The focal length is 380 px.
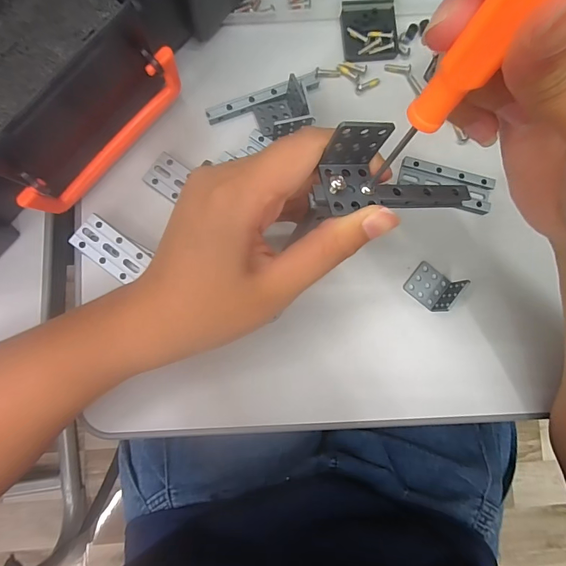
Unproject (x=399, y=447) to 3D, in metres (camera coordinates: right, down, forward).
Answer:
(0.123, 0.174, 0.404)

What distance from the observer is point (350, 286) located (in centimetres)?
25.8

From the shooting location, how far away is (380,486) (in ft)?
1.241

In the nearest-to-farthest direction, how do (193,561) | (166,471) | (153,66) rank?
(153,66), (193,561), (166,471)

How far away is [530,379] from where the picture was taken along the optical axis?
0.850 ft

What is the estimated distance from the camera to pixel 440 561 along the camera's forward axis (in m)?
0.275

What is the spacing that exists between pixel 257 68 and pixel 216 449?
0.348 meters

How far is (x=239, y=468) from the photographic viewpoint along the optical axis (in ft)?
1.280

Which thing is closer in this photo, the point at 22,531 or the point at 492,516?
the point at 492,516

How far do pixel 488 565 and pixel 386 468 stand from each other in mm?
155

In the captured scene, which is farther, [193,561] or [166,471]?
[166,471]

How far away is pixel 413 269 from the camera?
262mm

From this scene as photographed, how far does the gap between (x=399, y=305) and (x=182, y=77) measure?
0.215 meters

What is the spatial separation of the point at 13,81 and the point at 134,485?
1.277ft

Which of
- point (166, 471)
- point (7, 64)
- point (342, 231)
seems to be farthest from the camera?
point (166, 471)

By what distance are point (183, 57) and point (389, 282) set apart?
0.209m

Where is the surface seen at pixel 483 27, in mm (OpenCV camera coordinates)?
(50, -64, 96)

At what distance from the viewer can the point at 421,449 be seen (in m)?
0.402

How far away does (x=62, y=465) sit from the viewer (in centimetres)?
79.3

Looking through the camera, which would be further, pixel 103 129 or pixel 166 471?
pixel 166 471

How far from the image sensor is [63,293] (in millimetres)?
262

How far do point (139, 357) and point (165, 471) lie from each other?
0.913 feet

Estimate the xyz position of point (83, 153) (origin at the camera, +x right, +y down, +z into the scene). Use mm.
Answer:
(-122, -80, 235)
